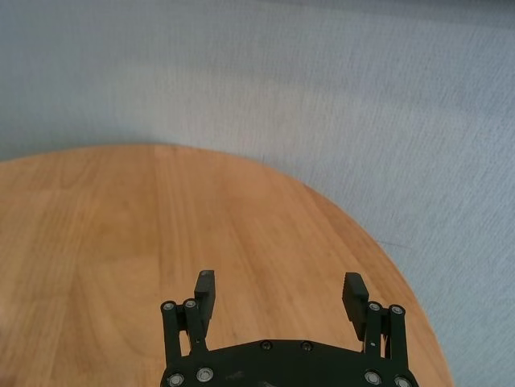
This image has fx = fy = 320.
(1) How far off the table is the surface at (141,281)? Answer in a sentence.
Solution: It's 0.0 centimetres up.
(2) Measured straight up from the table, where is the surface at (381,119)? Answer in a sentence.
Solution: It's 8.8 centimetres up.
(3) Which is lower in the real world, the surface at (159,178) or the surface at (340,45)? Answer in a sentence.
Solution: The surface at (159,178) is lower.
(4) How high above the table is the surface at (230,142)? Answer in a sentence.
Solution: Its height is 1.9 centimetres.
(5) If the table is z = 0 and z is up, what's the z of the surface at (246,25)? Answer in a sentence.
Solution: Its height is 18.0 centimetres.
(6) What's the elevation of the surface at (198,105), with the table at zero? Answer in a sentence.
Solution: It's 6.8 centimetres up.
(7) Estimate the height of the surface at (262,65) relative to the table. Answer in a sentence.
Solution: It's 13.5 centimetres up.
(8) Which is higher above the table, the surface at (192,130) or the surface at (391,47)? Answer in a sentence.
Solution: It's the surface at (391,47).
